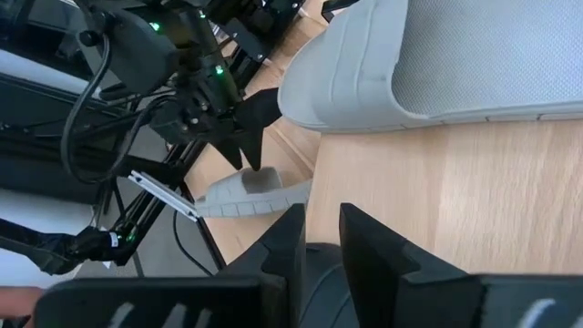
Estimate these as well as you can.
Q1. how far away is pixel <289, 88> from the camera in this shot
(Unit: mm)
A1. Approximately 259 mm.

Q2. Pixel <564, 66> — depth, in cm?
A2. Estimated at 16.1 cm.

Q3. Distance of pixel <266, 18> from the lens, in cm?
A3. It's 52.1 cm away.

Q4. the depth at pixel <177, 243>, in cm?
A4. It's 59.7 cm away.

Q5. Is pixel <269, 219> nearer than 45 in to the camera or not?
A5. Yep.

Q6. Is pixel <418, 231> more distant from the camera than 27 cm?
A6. Nope.

